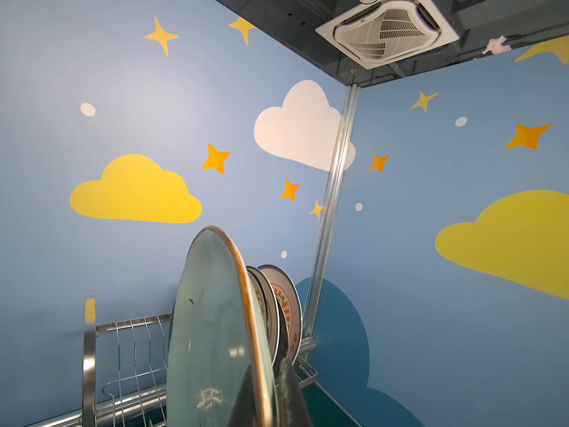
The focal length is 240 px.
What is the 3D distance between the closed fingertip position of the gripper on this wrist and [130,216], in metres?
0.496

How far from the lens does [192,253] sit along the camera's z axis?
0.528 ft

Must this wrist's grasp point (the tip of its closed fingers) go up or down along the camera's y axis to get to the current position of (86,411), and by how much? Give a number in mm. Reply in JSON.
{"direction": "down", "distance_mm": 145}

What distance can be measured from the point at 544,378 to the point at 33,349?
38.21 inches

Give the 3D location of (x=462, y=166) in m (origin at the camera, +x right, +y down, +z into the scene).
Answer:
(0.411, -0.099, 0.599)

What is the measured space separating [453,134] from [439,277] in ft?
1.060

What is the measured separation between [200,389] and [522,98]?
737mm

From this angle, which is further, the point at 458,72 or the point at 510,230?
the point at 458,72

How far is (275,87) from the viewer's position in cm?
63.0

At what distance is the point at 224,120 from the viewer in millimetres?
562

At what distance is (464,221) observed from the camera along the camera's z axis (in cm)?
58.5

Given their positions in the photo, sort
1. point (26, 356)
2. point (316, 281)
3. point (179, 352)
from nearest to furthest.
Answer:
point (179, 352) < point (26, 356) < point (316, 281)

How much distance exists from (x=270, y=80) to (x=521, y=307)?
0.714 metres

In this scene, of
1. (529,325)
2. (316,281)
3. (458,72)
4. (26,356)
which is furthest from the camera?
(316,281)

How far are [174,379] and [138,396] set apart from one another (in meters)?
0.492

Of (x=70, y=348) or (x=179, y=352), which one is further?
(x=70, y=348)

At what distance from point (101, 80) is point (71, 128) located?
0.095 meters

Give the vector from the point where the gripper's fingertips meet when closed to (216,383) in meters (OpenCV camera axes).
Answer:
(-0.035, 0.042, 0.048)

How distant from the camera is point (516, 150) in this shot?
21.14 inches

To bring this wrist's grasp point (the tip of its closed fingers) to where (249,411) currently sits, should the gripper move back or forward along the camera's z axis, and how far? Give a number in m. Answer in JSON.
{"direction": "back", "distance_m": 0.027}

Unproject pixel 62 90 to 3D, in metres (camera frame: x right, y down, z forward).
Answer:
(-0.368, -0.191, 0.379)

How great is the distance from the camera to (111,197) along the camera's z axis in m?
0.444

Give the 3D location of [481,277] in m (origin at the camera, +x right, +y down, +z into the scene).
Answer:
(0.431, 0.133, 0.553)

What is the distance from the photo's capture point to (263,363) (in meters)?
0.073

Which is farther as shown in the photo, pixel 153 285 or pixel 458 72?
pixel 458 72

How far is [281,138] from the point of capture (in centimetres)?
67.5

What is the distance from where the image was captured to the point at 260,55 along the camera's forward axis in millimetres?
589
